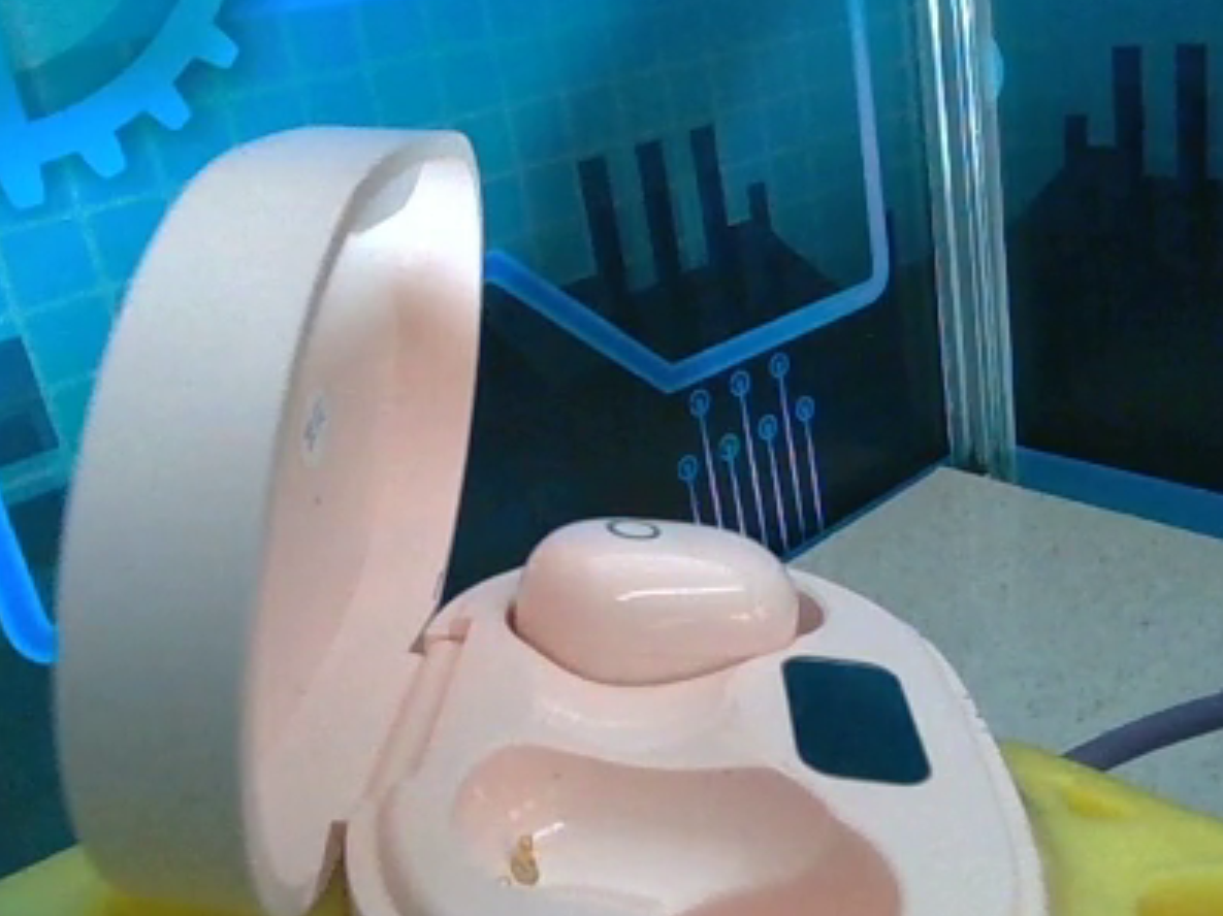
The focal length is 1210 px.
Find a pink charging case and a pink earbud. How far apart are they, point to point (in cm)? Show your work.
Pink charging case: pixel (744, 889), depth: about 6.6 cm
Pink earbud: pixel (626, 601), depth: about 8.2 cm
Offset in the image plane: about 1.5 cm
Depth offset = 8.2 - 6.6 = 1.6 cm
Total distance = sqrt(offset in the image plane^2 + depth offset^2) = sqrt(1.5^2 + 1.6^2) = 2.2 cm
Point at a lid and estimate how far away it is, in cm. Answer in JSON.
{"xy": [267, 478], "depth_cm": 4.6}
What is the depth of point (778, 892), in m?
0.066
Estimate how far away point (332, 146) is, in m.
0.060
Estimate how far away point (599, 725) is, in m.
0.074
